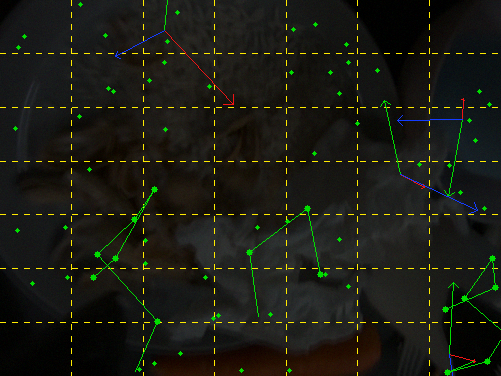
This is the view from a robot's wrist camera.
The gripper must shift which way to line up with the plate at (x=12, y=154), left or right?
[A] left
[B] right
A
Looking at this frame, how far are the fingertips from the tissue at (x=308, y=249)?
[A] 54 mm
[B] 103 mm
A
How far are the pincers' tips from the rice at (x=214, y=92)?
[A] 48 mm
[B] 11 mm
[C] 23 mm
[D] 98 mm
D
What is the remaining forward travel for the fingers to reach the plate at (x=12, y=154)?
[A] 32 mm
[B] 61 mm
B
